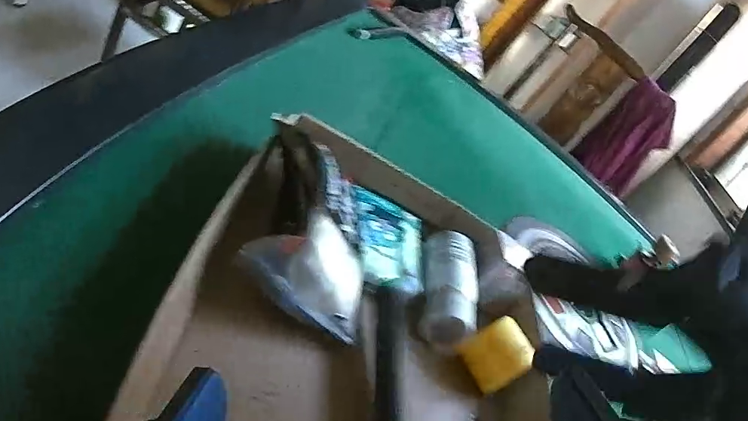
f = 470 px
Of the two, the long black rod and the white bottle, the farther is the white bottle.
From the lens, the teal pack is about 28.7 centimeters away.
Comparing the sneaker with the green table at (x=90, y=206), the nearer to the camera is the green table.
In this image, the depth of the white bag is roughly 21.1 centimeters.
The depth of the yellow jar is 26.4 centimeters.
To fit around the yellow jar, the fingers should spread 4.1 centimeters.
